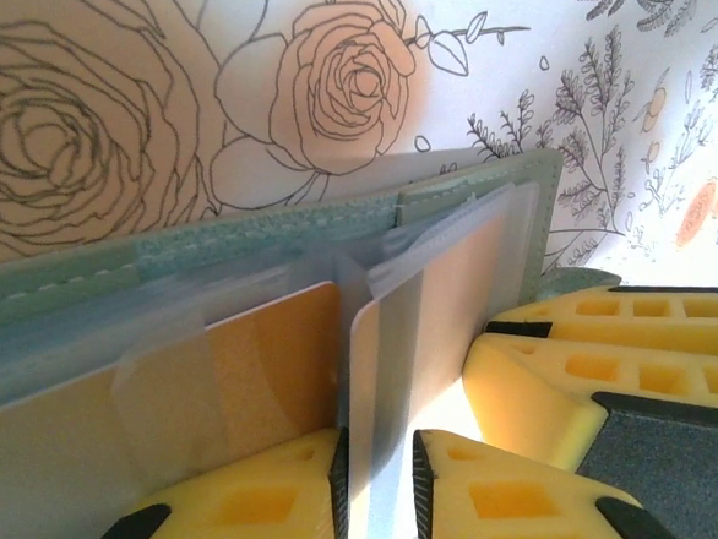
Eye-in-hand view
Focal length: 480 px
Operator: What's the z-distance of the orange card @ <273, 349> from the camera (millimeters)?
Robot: It's roughly 72 mm from the lens.
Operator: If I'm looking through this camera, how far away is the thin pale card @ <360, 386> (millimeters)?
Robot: Estimated at 76 mm.
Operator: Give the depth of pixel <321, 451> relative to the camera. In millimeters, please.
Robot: It's 79 mm away.
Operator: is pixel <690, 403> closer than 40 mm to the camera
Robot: no
